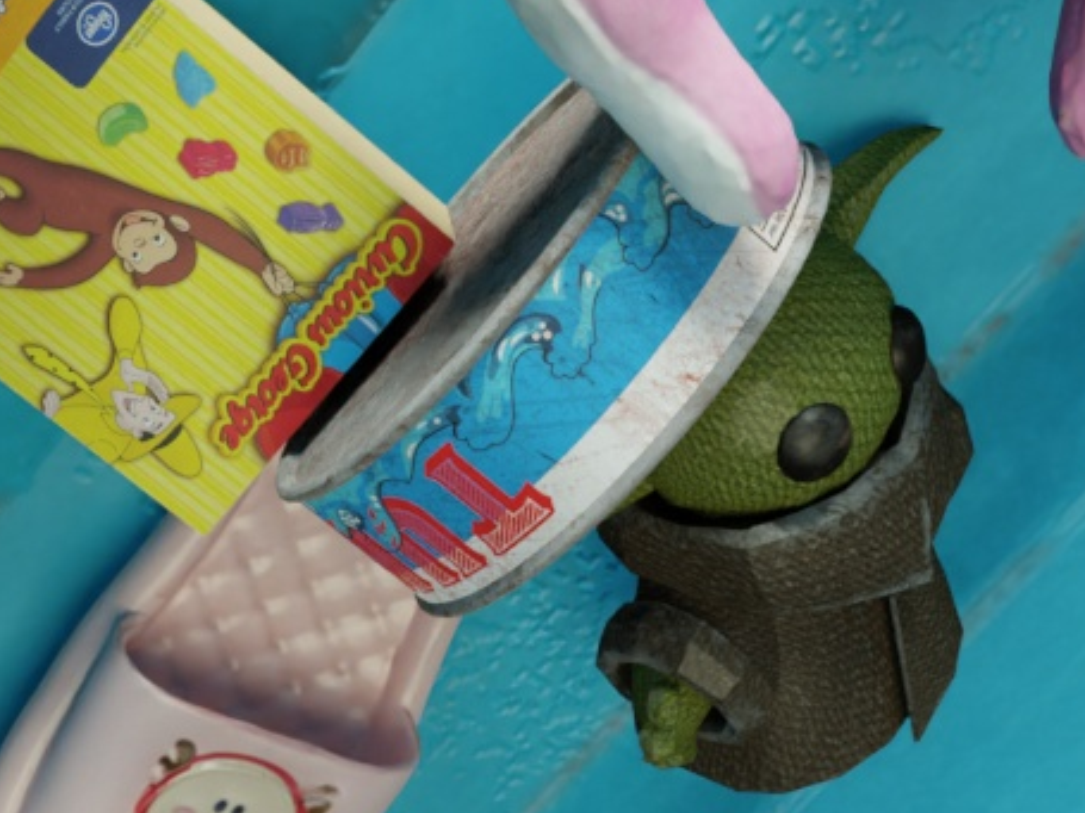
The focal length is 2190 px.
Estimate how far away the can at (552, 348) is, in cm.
47.6
